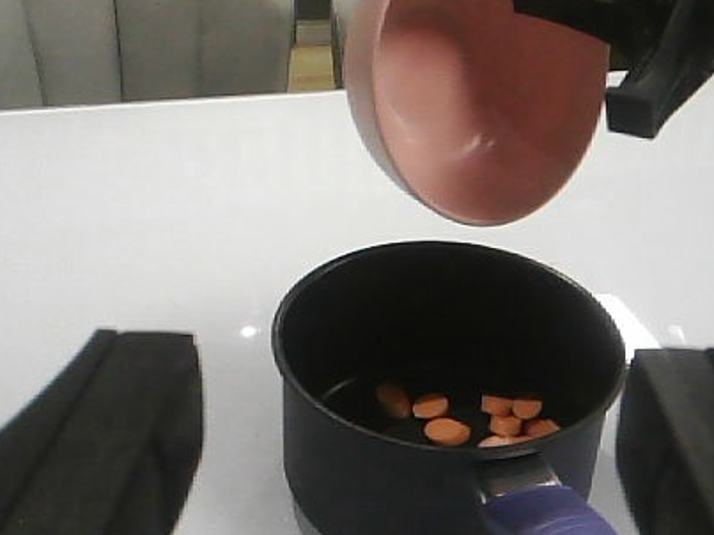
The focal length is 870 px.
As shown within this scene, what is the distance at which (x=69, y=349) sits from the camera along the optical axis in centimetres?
54.6

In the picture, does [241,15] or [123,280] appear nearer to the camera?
[123,280]

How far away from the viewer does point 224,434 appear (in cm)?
48.2

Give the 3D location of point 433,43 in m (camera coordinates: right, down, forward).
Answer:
(0.034, -0.102, 0.388)

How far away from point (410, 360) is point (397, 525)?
141mm

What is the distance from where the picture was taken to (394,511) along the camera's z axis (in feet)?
1.258

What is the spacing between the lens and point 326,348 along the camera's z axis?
484mm

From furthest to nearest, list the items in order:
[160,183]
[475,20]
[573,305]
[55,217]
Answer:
[160,183], [55,217], [573,305], [475,20]

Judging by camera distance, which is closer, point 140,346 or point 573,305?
point 140,346

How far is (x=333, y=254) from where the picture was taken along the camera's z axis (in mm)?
651

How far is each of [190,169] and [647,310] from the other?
400 millimetres

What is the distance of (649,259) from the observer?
2.158ft

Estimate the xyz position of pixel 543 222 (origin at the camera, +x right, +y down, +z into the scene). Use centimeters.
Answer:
(15.1, -3.6, 70.2)

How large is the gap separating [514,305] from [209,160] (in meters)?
0.390

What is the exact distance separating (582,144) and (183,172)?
0.447 m

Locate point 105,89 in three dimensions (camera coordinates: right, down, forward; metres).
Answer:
(-0.366, -0.261, 1.290)

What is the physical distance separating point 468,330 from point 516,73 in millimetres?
160

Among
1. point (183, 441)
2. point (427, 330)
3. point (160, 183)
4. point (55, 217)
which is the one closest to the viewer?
point (183, 441)

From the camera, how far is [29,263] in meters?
0.628

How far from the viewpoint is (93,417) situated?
0.323 ft

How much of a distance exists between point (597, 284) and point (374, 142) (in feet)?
1.083

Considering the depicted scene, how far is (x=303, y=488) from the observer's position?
0.423 metres

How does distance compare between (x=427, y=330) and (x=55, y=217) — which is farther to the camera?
(x=55, y=217)
